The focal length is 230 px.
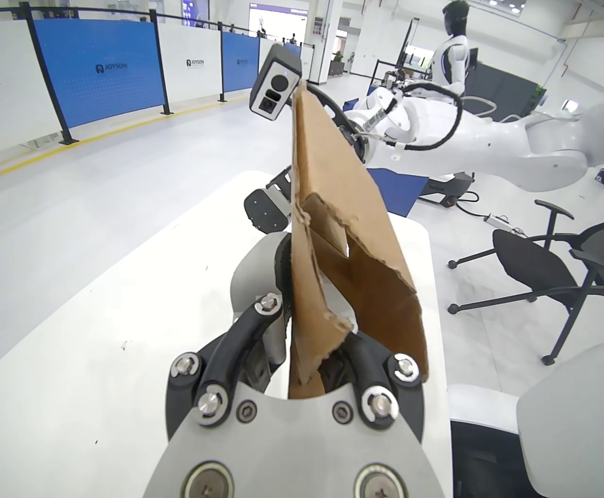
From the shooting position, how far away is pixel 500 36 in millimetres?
3904

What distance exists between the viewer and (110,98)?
231.3 cm

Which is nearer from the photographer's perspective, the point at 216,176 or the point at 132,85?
the point at 216,176

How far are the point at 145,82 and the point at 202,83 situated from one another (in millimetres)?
1047

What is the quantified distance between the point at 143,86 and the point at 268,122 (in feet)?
5.448

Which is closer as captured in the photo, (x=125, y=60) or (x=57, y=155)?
(x=57, y=155)

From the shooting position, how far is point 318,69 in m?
5.201

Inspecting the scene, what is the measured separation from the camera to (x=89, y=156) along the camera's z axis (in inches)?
75.07

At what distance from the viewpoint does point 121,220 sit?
56.41 inches

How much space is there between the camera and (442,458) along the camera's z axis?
0.860 ft

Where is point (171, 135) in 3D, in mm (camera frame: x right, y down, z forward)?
(-1414, -1375, 2523)

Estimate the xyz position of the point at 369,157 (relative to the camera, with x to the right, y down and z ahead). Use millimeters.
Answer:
(101, -130, 299)

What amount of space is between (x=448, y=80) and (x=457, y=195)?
3.363ft

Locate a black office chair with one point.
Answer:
(542,265)

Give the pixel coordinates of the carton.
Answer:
(330, 228)

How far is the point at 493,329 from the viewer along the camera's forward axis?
49.47 inches

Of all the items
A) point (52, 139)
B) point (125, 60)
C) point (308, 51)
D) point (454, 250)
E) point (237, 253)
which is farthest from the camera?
point (308, 51)

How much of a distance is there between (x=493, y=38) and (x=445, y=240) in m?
5.527

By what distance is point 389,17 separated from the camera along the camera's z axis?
4.684 metres
